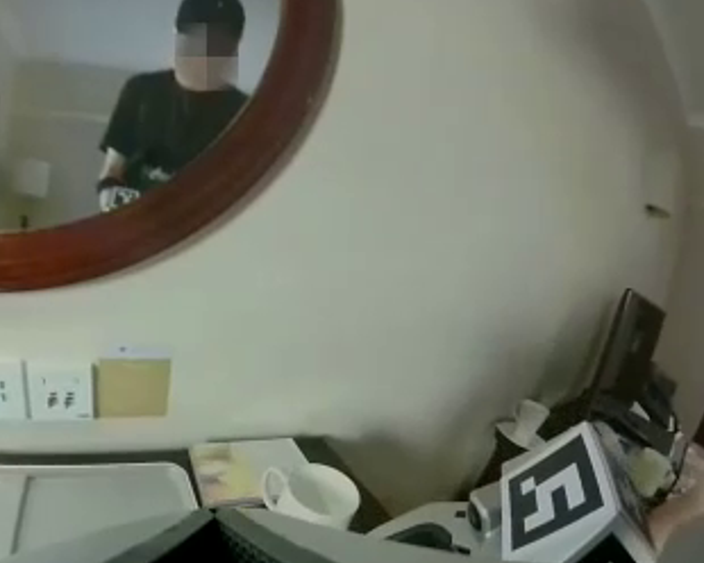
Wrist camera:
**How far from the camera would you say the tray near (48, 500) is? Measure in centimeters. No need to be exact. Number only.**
22

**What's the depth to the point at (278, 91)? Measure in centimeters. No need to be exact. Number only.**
42

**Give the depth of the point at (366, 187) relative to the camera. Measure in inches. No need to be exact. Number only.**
22

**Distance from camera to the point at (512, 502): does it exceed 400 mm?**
no

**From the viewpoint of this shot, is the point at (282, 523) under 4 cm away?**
no

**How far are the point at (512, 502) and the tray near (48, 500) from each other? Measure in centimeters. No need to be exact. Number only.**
44

